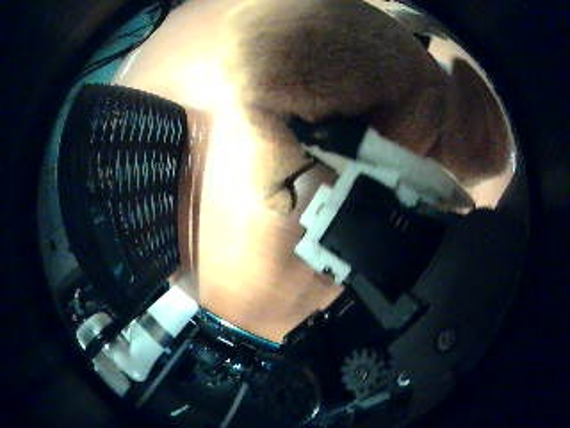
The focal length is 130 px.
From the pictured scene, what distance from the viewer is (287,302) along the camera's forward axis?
0.15 m

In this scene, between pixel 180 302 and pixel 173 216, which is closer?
pixel 173 216

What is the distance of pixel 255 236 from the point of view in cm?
13.0

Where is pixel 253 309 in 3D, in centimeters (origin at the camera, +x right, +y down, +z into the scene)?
(-4.2, 14.7, 16.7)

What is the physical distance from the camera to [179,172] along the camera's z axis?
13.4cm

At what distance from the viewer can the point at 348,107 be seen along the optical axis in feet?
0.27

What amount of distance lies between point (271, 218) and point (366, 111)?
122mm

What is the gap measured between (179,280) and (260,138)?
0.31m

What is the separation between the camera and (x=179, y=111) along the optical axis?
0.10m

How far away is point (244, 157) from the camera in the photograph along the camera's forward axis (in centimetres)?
11.2

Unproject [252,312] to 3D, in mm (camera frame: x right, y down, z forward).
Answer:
(-46, 159, 171)

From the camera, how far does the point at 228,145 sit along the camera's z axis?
0.369 feet

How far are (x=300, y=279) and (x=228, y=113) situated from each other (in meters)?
0.18

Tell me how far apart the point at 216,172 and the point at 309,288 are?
6.14 inches

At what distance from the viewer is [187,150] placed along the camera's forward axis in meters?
0.13

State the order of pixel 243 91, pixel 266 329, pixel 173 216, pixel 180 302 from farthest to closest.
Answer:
pixel 180 302 > pixel 266 329 > pixel 173 216 > pixel 243 91

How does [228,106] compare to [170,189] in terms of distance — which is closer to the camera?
[228,106]

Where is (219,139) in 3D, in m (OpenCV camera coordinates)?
(-0.060, -0.067, 0.113)

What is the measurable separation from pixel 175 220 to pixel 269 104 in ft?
0.59

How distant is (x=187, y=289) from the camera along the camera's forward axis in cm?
21.2

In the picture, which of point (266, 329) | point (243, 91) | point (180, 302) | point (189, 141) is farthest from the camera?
point (180, 302)

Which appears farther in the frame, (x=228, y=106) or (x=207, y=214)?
(x=207, y=214)

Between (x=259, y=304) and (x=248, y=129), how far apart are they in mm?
208
